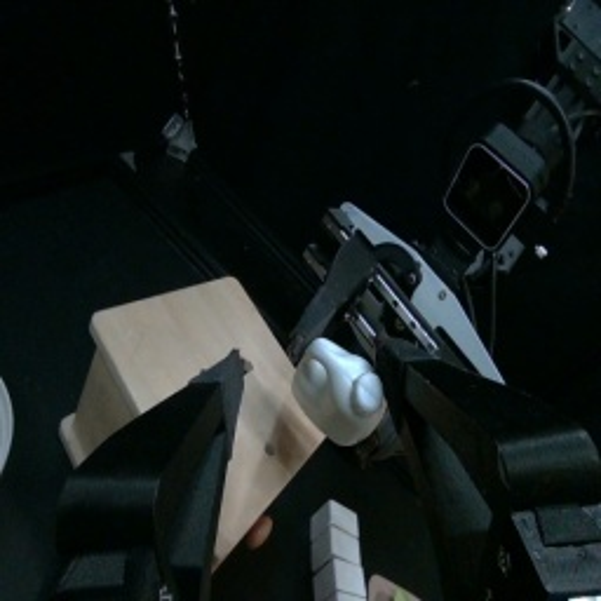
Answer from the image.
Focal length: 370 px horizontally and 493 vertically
Query: depth from camera for the spot at pixel (358, 34)
Report lengths in cm.
Result: ~58.0 cm.
Query: Does the spot at pixel (550, 282) sit beyond the 20 cm mark from the camera? (yes/no)
Result: Yes.
Query: What's the spatial distance between the spot at pixel (358, 34) and the spot at pixel (343, 134)? Report lengths in cm.
Result: ~11.7 cm.
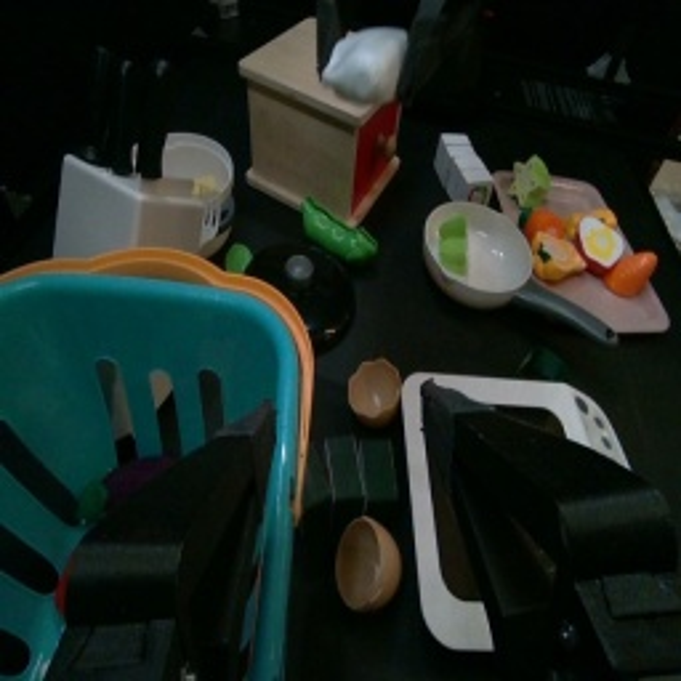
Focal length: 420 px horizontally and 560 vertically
Query: depth from camera for the spot at pixel (208, 272)
Report lengths in cm.
Result: ~25.0 cm.
Query: Does the spot at pixel (152, 557) sit beyond the 10 cm mark from the camera? (yes/no)
Result: No.
Query: What's the spatial distance between the spot at pixel (208, 272) and the spot at pixel (333, 639)? Report lengths in cm.
Result: ~20.1 cm.
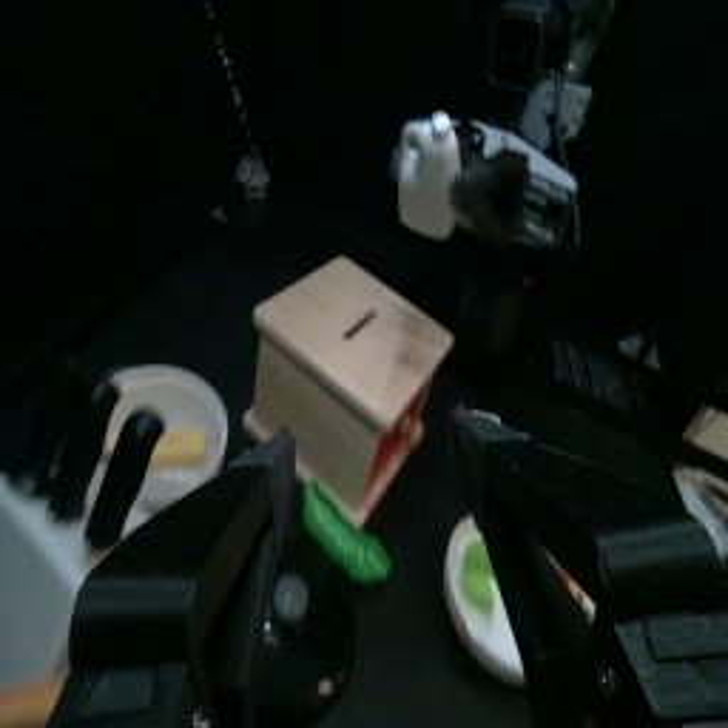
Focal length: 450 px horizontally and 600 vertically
Query: depth from camera for the spot at pixel (413, 678)
Report lengths in cm.
Result: ~37.9 cm.
Query: Does the spot at pixel (302, 567) sit beyond the 79 cm mark from the camera? (yes/no)
Result: No.
Query: What's the spatial distance between the spot at pixel (368, 632) and the spot at pixel (419, 553)? Report lengths in cm.
Result: ~9.1 cm.
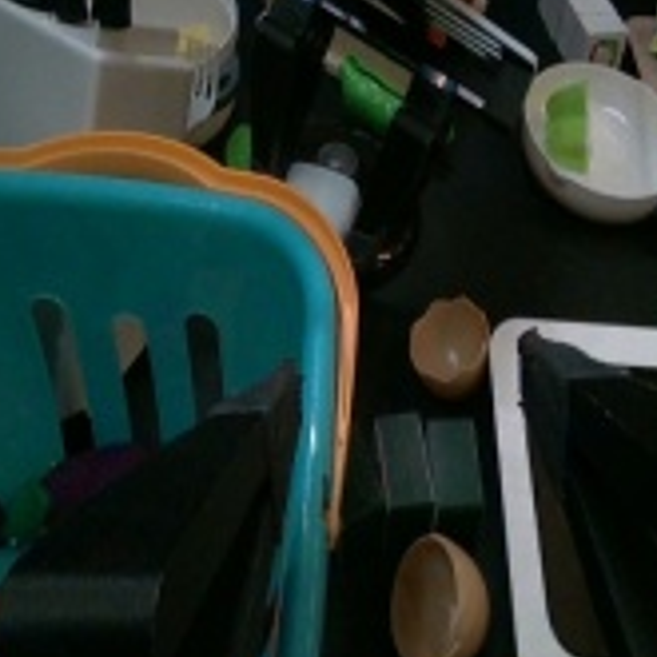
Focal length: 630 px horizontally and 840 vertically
Query: depth from camera for the spot at pixel (451, 356)
Report lengths in cm.
Result: ~37.1 cm.
Query: Does the spot at pixel (61, 93) sit beyond the 48 cm mark from the camera? (yes/no)
Result: No.
Query: What's the spatial distance between the spot at pixel (101, 288) and the spot at pixel (451, 356)? Report lengths in cm.
Result: ~19.9 cm.
